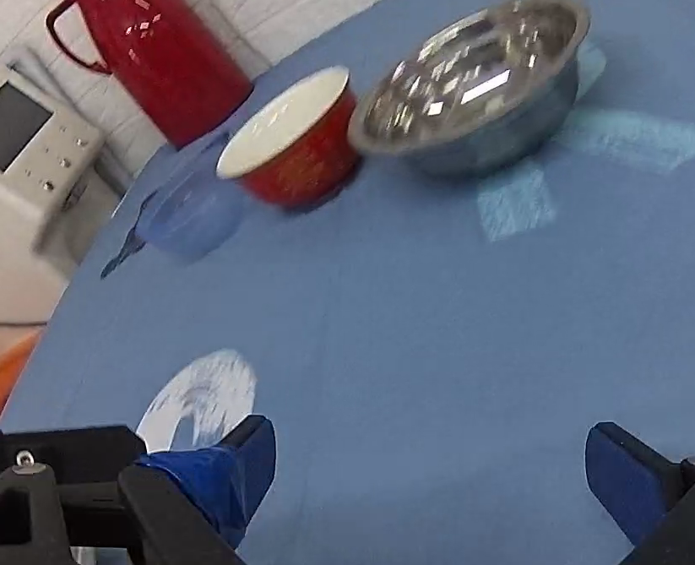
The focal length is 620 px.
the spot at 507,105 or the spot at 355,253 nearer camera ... The spot at 507,105
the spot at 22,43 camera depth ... 83.6 cm
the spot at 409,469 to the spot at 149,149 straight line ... 84.9 cm
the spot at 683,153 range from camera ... 24.0 cm
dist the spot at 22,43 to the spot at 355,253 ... 79.6 cm
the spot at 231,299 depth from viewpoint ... 40.0 cm
